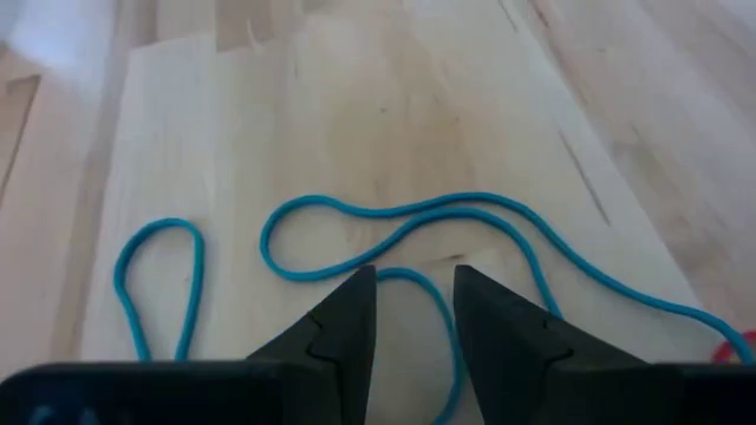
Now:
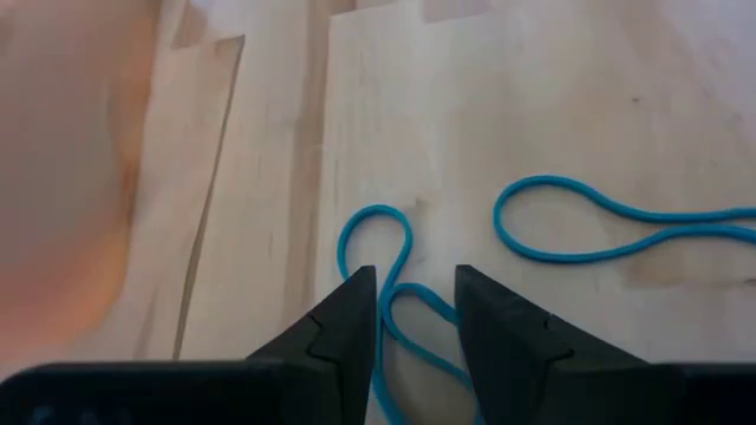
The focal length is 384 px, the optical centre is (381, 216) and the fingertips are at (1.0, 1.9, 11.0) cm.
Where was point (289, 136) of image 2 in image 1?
[77, 174]
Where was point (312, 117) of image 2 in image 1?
[101, 155]
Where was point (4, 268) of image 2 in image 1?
out of view
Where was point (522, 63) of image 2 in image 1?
[299, 86]
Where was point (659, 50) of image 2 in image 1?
[406, 65]
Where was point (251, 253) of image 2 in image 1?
[22, 293]
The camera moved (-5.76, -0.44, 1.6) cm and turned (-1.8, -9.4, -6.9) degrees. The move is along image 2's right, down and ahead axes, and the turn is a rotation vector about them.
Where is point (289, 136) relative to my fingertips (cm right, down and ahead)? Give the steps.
In image 1: (77, 174)
Lens distortion: small
Corrected for the turn = (77, 174) rotated by (1.8, 9.4, 6.9) degrees = (174, 138)
Shift in x = 174 - 289 = -115 px
Pixels from centre = 174 - 381 = -207 px
Depth = (focal length * move right - pixels from centre * move ahead) / shift = (384 * (-5.76) - (-207) * 1.6) / (-115) = (-2211.84 - (-331.2)) / (-115) = -1880.64 / (-115) = 16.4 cm
Right of the camera = (x - centre x) * depth / focal length = (289 - 381) * 16.4 / 384 = -3.9 cm
Down from the camera = (y - centre y) * depth / focal length = (136 - 216) * 16.4 / 384 = -3.4 cm
From the fingertips = (right, down, depth) - fingertips = (-3.9, -3.4, 16.4) - (1.0, 1.9, 11.0) = (-4.9, -5.3, 5.4) cm
Would the fingertips close on that exact spot? no
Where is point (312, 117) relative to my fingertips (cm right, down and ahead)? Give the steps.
In image 1: (101, 155)
Lens distortion: small
Corrected for the turn = (101, 155) rotated by (1.8, 9.4, 6.9) degrees = (195, 122)
Shift in x = 195 - 312 = -117 px
Pixels from centre = 195 - 381 = -186 px
Depth = (focal length * move right - pixels from centre * move ahead) / shift = (384 * (-5.76) - (-186) * 1.6) / (-117) = (-2211.84 - (-297.6)) / (-117) = -1914.24 / (-117) = 16.4 cm
Right of the camera = (x - centre x) * depth / focal length = (312 - 381) * 16.4 / 384 = -2.9 cm
Down from the camera = (y - centre y) * depth / focal length = (117 - 216) * 16.4 / 384 = -4.2 cm
From the fingertips = (right, down, depth) - fingertips = (-2.9, -4.2, 16.4) - (1.0, 1.9, 11.0) = (-3.9, -6.1, 5.4) cm
Would the fingertips close on that exact spot? no
